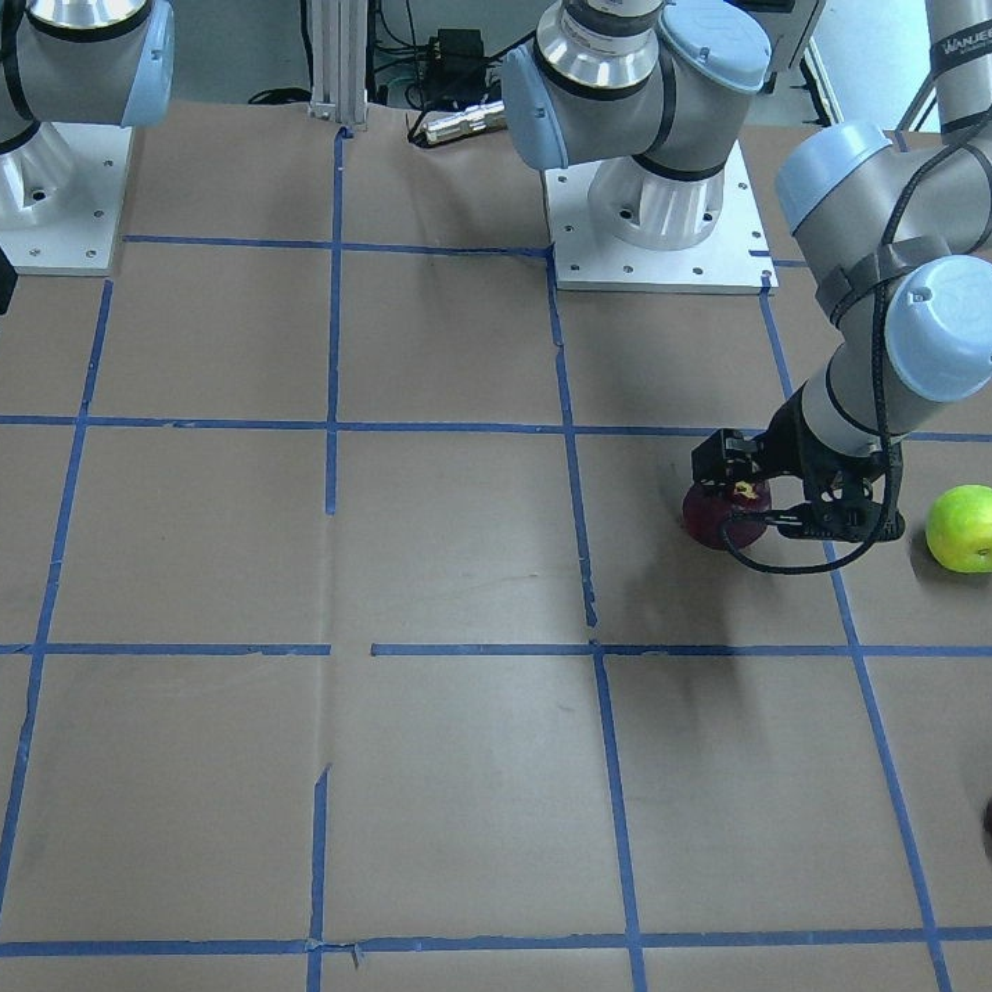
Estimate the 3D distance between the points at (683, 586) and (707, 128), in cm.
46.2
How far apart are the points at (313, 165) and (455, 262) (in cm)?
22.0
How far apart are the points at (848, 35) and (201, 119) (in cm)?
217.8
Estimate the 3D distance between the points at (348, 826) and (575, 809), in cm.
18.7
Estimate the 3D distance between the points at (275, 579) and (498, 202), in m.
0.546
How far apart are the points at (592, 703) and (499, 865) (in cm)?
16.0
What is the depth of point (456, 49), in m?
2.270
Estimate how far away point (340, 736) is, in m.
0.815
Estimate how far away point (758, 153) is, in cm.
119.3
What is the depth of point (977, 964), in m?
0.749
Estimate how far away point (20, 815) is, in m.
0.770
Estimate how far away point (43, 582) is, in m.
0.872
